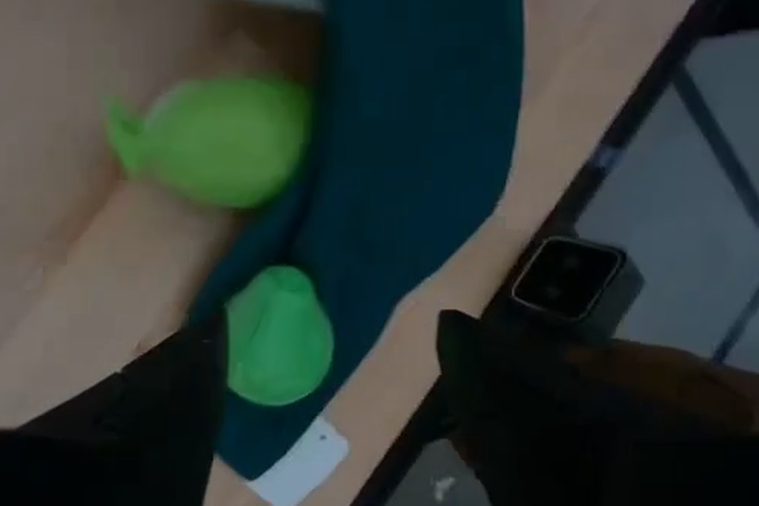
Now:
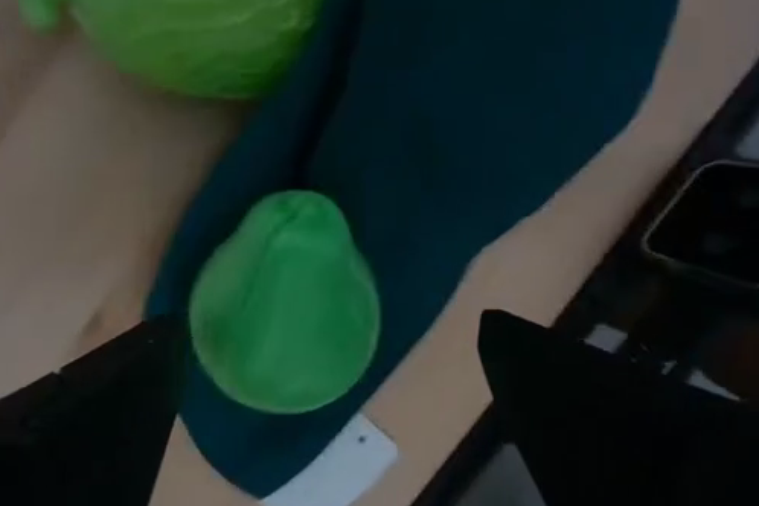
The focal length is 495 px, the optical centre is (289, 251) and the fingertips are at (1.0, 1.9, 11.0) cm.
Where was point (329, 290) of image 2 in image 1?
[302, 327]
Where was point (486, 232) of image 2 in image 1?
[404, 286]
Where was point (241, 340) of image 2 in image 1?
[251, 359]
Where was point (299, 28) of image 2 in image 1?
[284, 174]
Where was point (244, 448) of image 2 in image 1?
[241, 436]
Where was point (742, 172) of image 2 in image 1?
[568, 245]
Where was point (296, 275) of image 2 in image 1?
[284, 319]
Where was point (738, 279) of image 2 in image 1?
[563, 316]
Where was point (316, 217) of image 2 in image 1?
[294, 283]
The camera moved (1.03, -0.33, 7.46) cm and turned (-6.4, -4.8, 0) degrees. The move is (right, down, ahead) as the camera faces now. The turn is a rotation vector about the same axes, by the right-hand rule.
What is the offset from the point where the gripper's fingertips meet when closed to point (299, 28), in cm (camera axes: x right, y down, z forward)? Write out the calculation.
Match in image 1: (284, 174)
Lens distortion: small
Corrected for the turn = (284, 174) rotated by (6.4, 4.8, 0) degrees = (326, 116)
Disparity in y = 116 - 28 = 88 px
Pixels from centre = 116 - 251 = -135 px
Depth = (focal length * move down - pixels from centre * move ahead) / disparity = (495 * (-0.33) - (-135) * 7.46) / 88 = (-163.35 - (-1007.1)) / 88 = 843.75 / 88 = 9.6 cm
Right of the camera = (x - centre x) * depth / focal length = (299 - 289) * 9.6 / 495 = 0.2 cm
Down from the camera = (y - centre y) * depth / focal length = (28 - 251) * 9.6 / 495 = -4.3 cm
From the fingertips = (right, down, depth) - fingertips = (0.2, -4.3, 9.6) - (1.0, 1.9, 11.0) = (-0.8, -6.2, -1.4) cm
If I closed now, would that point be between the fingertips? no
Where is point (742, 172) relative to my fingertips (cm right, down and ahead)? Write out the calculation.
Match in image 1: (568, 245)
Lens distortion: small
Corrected for the turn = (568, 245) rotated by (6.4, 4.8, 0) degrees = (628, 188)
Disparity in x = 628 - 742 = -114 px
Pixels from centre = 628 - 289 = 339 px
Depth = (focal length * move right - pixels from centre * move ahead) / disparity = (495 * 1.03 - 339 * 7.46) / (-114) = (509.85 - 2528.94) / (-114) = -2019.09 / (-114) = 17.7 cm
Right of the camera: about 16.4 cm
Down from the camera: about -2.9 cm
From the fingertips = (right, down, depth) - fingertips = (16.4, -2.9, 17.7) - (1.0, 1.9, 11.0) = (15.4, -4.8, 6.7) cm
If I closed now, would that point be between the fingertips? no
